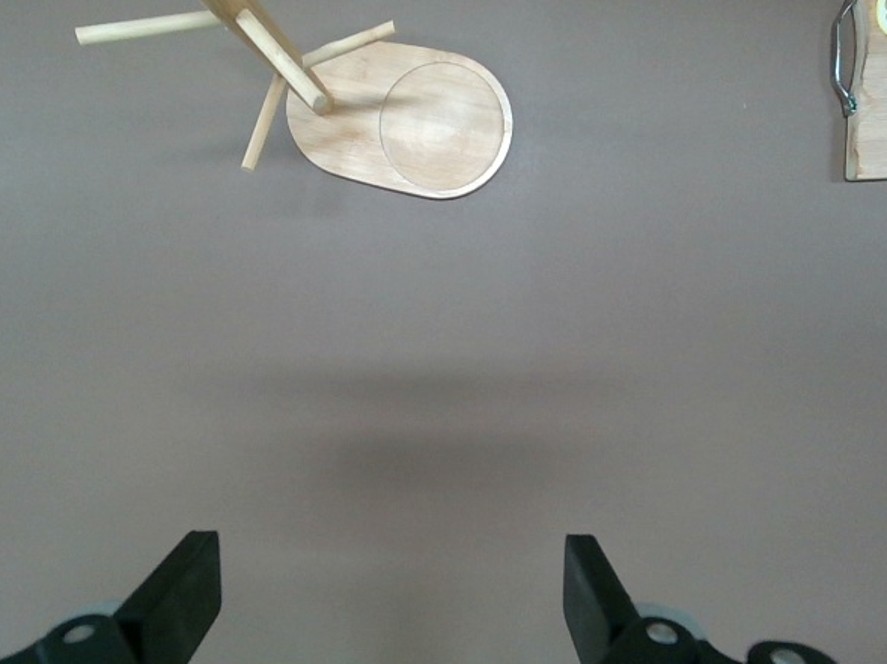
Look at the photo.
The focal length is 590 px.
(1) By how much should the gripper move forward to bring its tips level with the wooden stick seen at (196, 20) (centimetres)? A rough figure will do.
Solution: Approximately 19 centimetres.
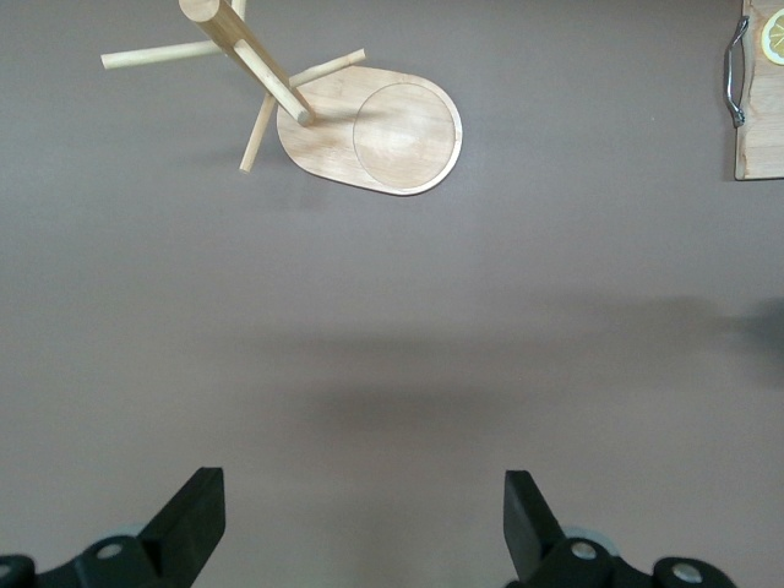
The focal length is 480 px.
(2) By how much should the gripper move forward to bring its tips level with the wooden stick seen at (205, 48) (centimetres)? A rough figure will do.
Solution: Approximately 19 centimetres.
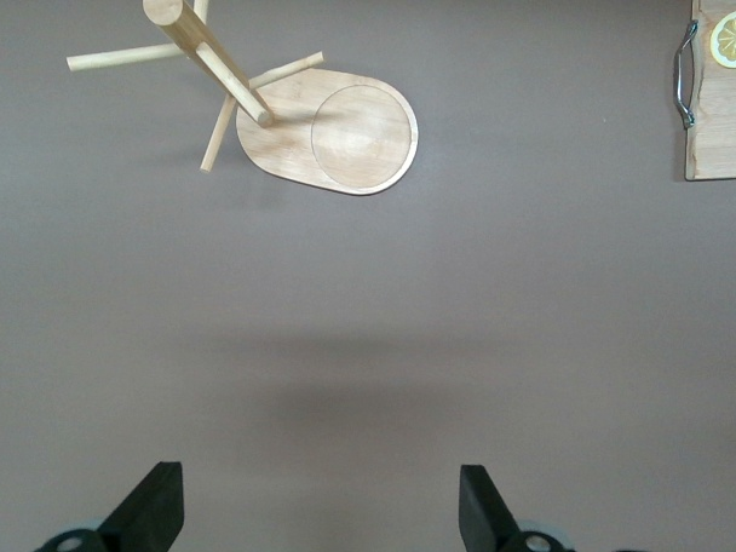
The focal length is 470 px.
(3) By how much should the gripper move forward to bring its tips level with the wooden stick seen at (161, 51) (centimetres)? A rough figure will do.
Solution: Approximately 19 centimetres.
